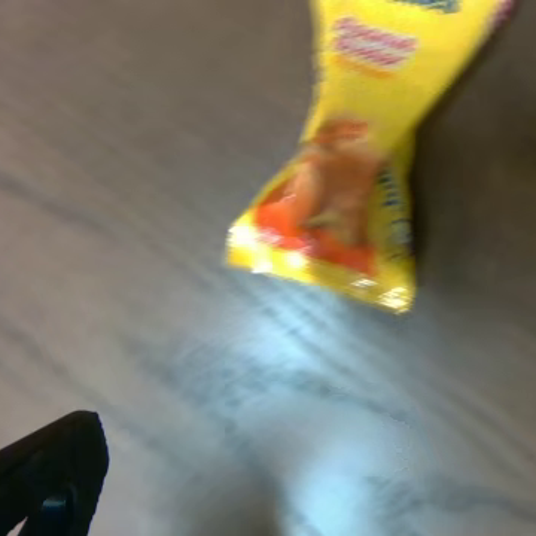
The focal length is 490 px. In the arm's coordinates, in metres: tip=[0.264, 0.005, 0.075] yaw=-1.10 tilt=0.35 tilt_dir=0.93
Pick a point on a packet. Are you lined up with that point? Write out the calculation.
Packet: at (322, 233)
Where the gripper would land: (359, 326)
Error right in the picture ≈ -0.009 m
Error up in the picture ≈ 0.037 m
Picture right, in the arm's axes = (cos(yaw), sin(yaw)) = (cos(-1.10), sin(-1.10)) = (0.454, -0.891)
Picture up, in the arm's axes = (-sin(yaw), cos(yaw)) = (0.891, 0.454)
Move = error right × picture right + error up × picture up = -0.009 × (0.454, -0.891) + 0.037 × (0.891, 0.454) = (0.029, 0.025) m
New position = tip + move = (0.264, 0.005) + (0.029, 0.025) = (0.293, 0.030) m
Distance to move = √(0.029² + 0.025²) = 0.038 m
Lined up (within 0.02 m)? 0.038 ≥ 0.02, so no
